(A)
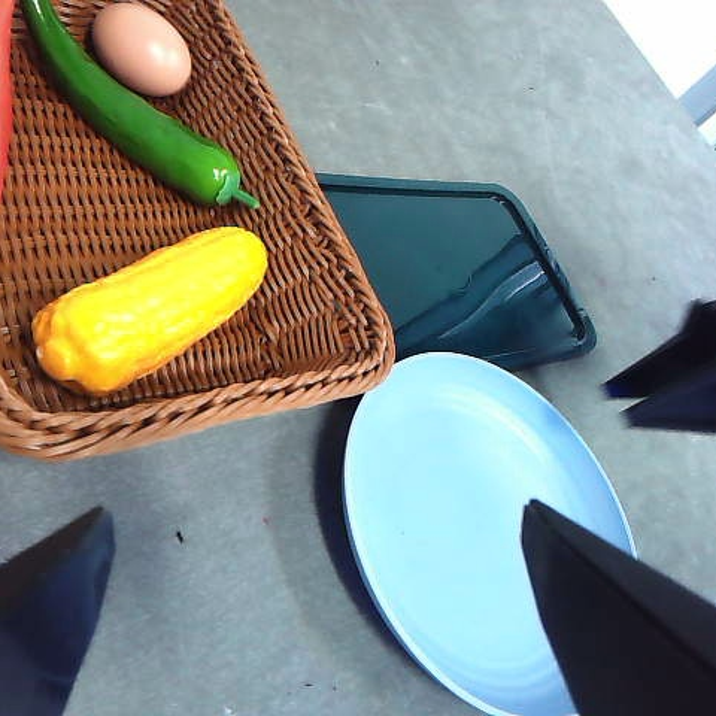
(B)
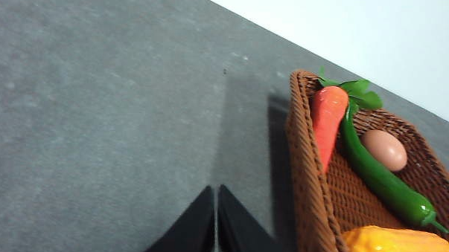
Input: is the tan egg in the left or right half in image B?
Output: right
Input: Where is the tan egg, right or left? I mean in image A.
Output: left
